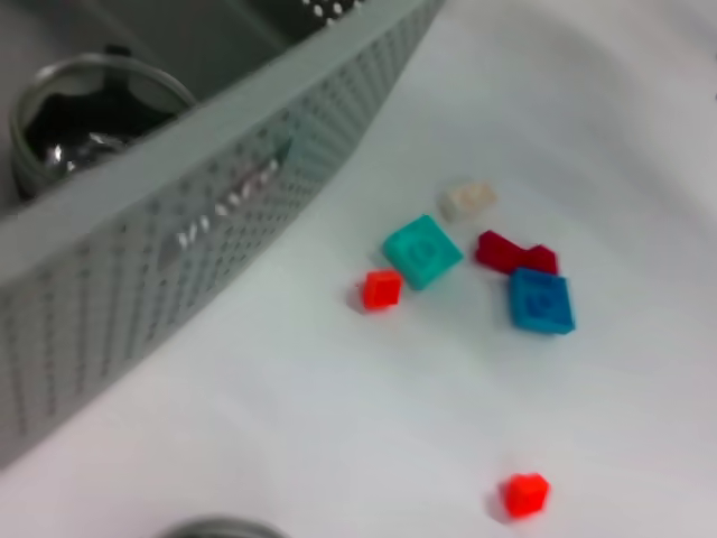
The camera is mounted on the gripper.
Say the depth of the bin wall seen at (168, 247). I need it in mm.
It's about 195 millimetres away.
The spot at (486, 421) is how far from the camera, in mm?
331 millimetres or so.
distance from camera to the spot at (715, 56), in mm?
596 millimetres.
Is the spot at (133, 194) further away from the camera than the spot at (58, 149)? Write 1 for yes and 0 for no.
0
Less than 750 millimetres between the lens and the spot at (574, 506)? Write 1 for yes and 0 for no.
1
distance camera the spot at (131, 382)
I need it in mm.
Depth: 279 millimetres.
